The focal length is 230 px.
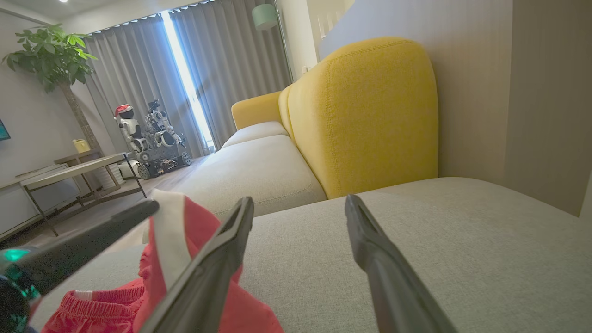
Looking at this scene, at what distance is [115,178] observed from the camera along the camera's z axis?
9.442ft

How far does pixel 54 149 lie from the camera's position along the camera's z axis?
2.518 meters

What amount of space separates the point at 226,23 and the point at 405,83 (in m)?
3.622

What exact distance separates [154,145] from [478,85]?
364.5cm

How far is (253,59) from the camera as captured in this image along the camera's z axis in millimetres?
3389

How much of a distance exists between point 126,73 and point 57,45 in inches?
35.07

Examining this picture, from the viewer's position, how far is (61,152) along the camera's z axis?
2600 mm

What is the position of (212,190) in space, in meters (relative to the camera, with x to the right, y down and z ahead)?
(-0.274, 0.017, 0.740)

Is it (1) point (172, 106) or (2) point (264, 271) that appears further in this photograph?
(1) point (172, 106)

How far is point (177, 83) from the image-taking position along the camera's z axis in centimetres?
337.5

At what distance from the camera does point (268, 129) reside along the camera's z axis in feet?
6.759

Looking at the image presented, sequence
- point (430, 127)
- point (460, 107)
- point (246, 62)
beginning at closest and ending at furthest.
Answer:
point (460, 107), point (430, 127), point (246, 62)

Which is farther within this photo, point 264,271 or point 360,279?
point 264,271

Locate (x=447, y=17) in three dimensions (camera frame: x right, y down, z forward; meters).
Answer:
(0.335, -0.372, 0.487)

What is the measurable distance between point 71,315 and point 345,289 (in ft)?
0.947

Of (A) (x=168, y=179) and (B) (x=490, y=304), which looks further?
(A) (x=168, y=179)

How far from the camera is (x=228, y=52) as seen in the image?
3.327m

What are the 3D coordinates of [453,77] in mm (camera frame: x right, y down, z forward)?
(361, -248, 512)

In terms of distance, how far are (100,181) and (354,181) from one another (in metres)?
3.424

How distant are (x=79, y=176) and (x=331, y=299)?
3272 millimetres

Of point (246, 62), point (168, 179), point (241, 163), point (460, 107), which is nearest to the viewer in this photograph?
point (460, 107)

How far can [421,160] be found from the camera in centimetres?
59.9

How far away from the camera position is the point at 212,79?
3425 mm
